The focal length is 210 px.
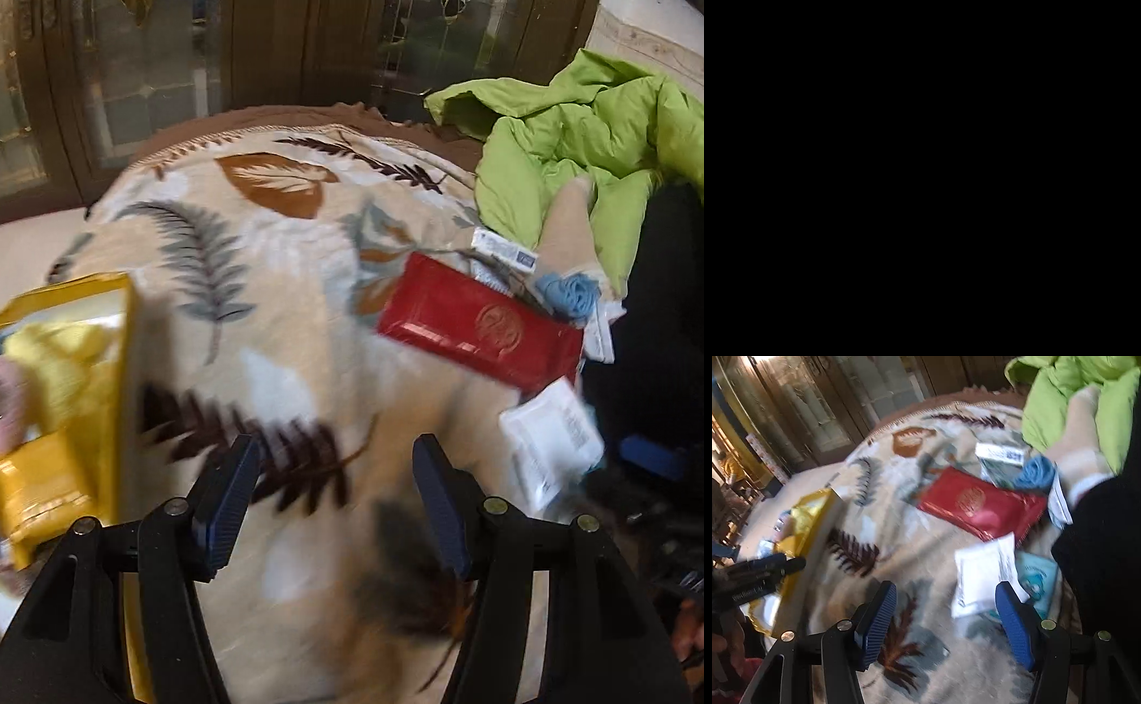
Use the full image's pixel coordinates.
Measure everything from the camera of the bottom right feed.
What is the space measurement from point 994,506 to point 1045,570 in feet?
0.303

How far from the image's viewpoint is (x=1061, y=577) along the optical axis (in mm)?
180

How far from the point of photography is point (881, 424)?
613 mm

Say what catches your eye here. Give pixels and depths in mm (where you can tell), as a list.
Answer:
- light blue packet (1036, 579): 179 mm
- green jacket (1090, 367)
- white packet (983, 572): 198 mm
- red packet (983, 505): 235 mm
- dark garment (1140, 518)

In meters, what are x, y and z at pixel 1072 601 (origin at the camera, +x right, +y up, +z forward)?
(0.150, -0.075, 0.165)

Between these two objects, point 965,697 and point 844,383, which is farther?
point 844,383

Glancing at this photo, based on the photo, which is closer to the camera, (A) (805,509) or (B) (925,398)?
(A) (805,509)

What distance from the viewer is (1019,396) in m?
0.411

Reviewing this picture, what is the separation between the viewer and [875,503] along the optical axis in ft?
1.174

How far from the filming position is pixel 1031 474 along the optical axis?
195 mm

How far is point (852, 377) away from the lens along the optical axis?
972 millimetres

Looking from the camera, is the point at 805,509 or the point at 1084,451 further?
the point at 805,509

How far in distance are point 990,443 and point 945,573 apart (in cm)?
24.6

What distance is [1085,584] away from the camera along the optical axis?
0.140m

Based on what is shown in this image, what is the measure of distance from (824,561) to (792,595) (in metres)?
0.088

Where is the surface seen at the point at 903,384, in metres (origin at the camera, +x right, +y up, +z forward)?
(-0.147, 0.813, 0.947)

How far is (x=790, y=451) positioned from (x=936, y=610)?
2.570 meters

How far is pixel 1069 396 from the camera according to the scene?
261 mm
